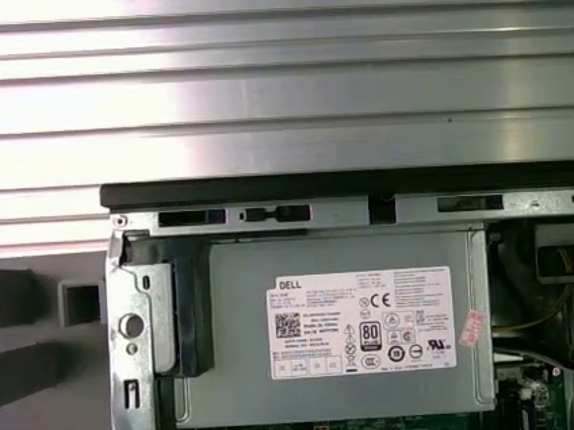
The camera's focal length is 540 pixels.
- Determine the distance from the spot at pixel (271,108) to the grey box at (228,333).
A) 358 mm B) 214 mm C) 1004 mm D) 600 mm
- B
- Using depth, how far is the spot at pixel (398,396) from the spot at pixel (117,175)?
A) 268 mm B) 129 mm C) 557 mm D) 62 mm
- A
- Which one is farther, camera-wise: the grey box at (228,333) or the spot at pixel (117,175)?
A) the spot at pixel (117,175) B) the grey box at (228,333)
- A
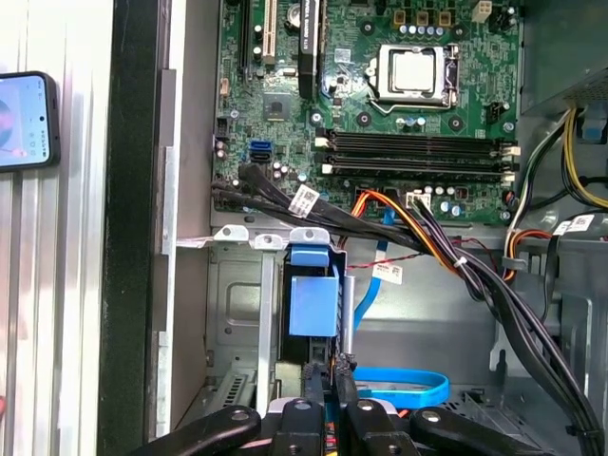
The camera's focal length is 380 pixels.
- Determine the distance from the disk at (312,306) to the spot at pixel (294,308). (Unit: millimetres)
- 7 mm
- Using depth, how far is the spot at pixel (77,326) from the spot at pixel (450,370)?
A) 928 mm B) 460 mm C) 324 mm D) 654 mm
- C
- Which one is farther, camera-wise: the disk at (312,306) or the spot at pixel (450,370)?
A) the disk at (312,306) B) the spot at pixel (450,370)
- B
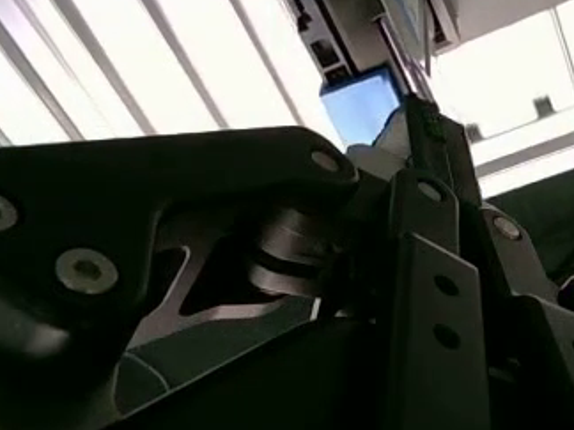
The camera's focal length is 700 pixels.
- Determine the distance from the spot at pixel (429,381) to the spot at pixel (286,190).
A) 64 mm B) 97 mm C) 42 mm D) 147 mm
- C
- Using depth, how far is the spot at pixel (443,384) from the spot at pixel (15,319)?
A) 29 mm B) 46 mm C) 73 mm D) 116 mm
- B
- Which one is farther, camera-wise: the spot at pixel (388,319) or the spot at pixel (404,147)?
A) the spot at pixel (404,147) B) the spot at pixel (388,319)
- A
